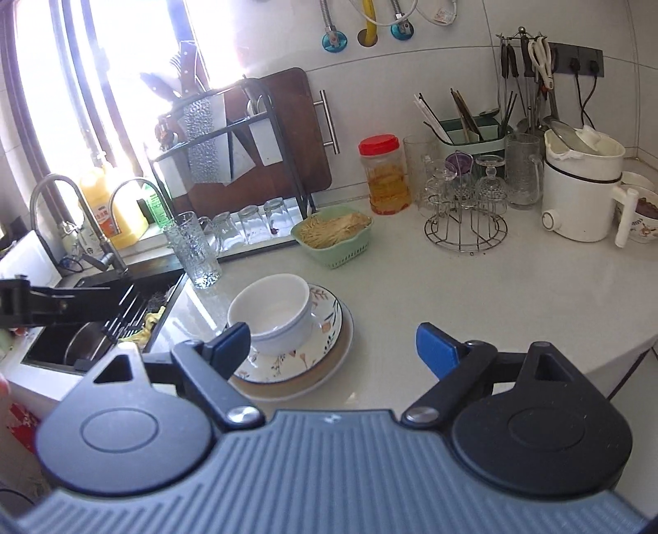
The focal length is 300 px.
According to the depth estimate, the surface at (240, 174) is 60.3 cm from the camera.
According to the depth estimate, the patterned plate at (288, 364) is 37.4 cm from the camera.
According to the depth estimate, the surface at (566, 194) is 41.8 cm from the camera.
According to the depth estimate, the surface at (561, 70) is 53.2 cm from the camera.
